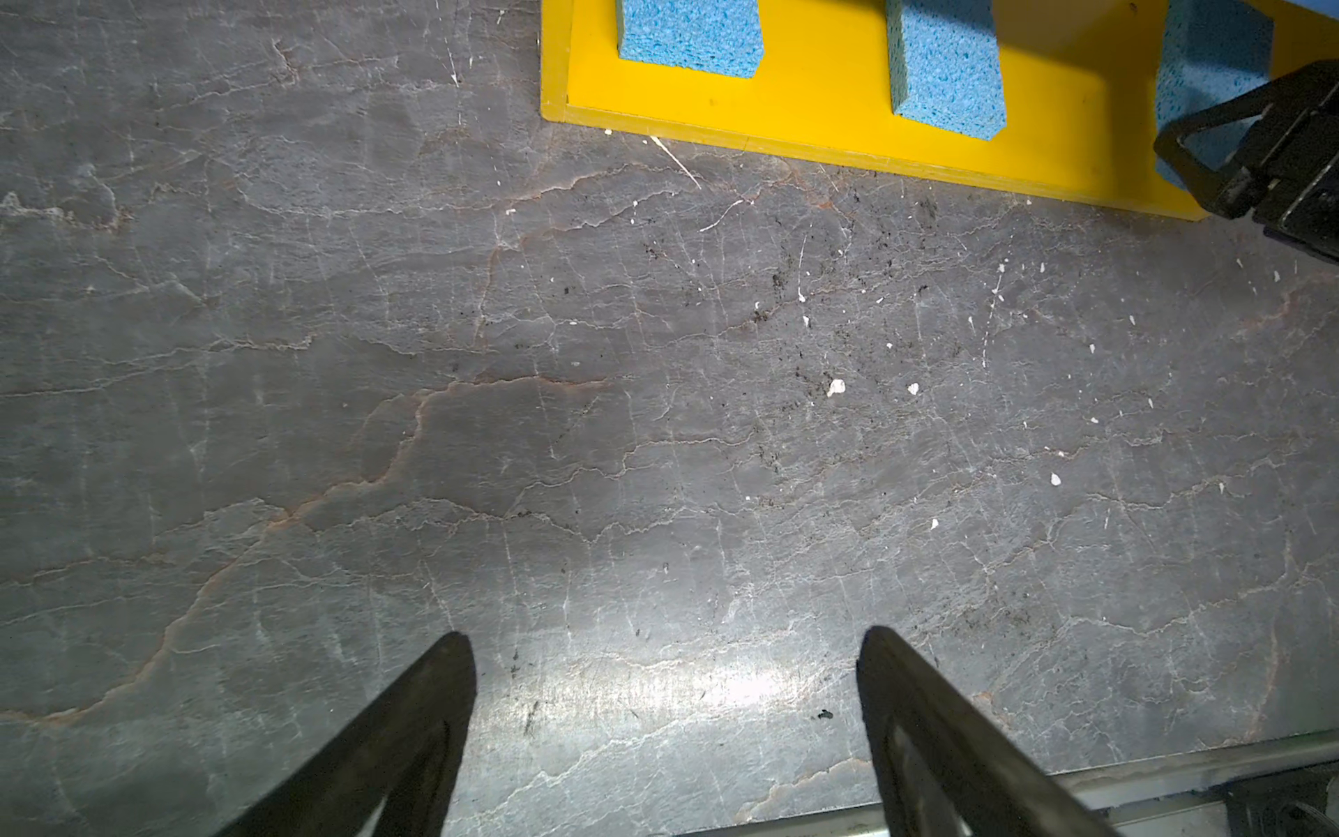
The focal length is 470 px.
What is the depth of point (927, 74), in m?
0.281
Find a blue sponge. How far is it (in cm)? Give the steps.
Location: (676, 33)
Opposite edges: (618, 39), (761, 39)
Span in the image = 761 - 618 = 143 px
Actual span ~ 7.7 cm
Distance = focal length * actual span / span in the image = 470 * 7.7 / 143 = 25.3 cm
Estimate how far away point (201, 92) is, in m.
0.200
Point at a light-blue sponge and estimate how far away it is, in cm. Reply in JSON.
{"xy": [1220, 36], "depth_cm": 28.1}
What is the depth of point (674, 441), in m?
0.229
